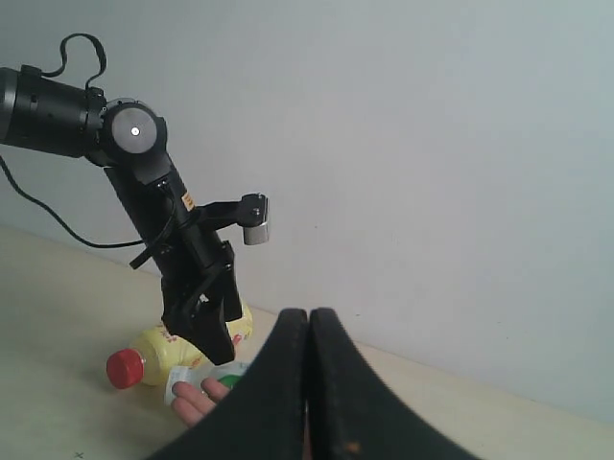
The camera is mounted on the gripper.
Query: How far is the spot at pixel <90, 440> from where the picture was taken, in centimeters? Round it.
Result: About 47 cm.
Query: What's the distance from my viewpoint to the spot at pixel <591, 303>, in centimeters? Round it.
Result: About 64 cm.
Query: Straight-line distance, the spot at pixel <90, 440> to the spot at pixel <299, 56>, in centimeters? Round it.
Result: About 54 cm.
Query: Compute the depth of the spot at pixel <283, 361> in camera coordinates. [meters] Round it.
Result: About 0.09 m.
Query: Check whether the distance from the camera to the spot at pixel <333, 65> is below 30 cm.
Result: Nope.
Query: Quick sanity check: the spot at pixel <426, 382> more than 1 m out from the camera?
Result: Nope.
